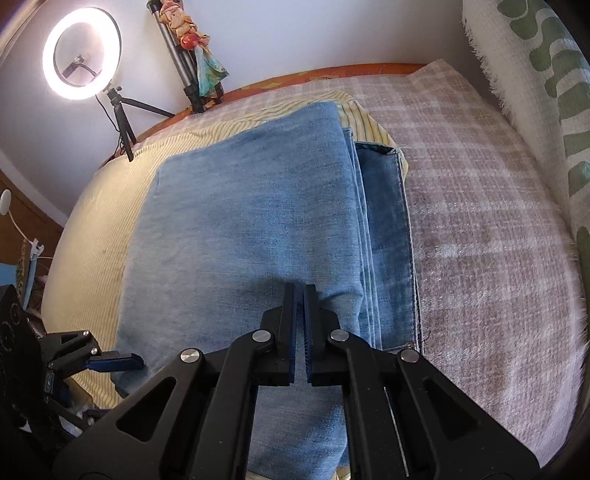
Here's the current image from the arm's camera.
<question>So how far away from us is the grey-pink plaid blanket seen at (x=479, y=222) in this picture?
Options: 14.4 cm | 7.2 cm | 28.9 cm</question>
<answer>14.4 cm</answer>
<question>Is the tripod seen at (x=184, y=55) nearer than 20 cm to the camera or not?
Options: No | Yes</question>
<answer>No</answer>
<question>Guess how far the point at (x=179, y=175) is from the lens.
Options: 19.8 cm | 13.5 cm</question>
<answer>19.8 cm</answer>
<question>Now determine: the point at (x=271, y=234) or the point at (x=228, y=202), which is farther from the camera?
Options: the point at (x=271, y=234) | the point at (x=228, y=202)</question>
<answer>the point at (x=228, y=202)</answer>
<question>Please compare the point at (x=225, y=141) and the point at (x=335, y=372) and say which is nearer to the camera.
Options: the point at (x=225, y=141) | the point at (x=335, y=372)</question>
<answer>the point at (x=335, y=372)</answer>
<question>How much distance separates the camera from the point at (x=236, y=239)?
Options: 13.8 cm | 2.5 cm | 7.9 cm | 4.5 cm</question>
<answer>13.8 cm</answer>
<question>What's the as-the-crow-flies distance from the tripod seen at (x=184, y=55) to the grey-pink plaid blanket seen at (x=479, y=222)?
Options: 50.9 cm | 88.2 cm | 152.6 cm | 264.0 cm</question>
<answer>50.9 cm</answer>
